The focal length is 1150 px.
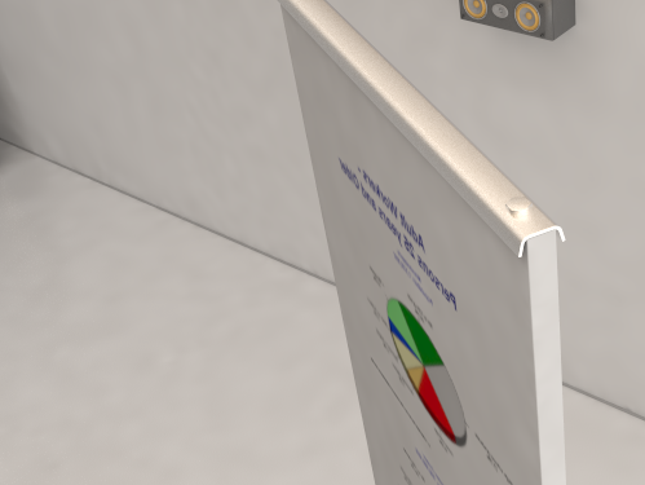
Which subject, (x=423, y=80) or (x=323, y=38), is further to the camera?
(x=423, y=80)

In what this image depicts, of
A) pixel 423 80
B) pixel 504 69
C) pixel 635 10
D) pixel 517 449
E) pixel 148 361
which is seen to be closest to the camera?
pixel 517 449

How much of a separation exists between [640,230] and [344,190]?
192 centimetres

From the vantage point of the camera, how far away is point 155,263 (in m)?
4.77

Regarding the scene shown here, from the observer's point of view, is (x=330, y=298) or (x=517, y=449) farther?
(x=330, y=298)

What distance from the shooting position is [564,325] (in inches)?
143

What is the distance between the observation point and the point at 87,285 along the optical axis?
4.73m

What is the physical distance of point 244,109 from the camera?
427cm

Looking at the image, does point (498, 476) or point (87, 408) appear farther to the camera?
point (87, 408)

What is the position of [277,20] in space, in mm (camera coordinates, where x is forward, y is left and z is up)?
(3871, 145, 727)

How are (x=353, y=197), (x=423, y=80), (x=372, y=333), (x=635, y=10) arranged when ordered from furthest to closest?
(x=423, y=80)
(x=635, y=10)
(x=372, y=333)
(x=353, y=197)

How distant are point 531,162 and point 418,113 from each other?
229 centimetres

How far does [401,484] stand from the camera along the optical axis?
1781mm

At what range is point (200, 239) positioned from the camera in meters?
4.86

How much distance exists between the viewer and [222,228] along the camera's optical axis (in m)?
4.84

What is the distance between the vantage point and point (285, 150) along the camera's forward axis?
4.23m

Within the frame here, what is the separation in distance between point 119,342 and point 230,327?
426 millimetres

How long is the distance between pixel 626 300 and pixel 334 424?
1.07 metres

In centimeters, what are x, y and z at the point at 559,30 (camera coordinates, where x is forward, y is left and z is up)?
(295, -61, 54)

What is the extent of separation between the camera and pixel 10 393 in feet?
13.9

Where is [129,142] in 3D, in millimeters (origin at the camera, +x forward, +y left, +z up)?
(5003, 813, 417)

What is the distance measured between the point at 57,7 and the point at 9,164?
1103mm

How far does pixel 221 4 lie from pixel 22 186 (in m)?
1.85
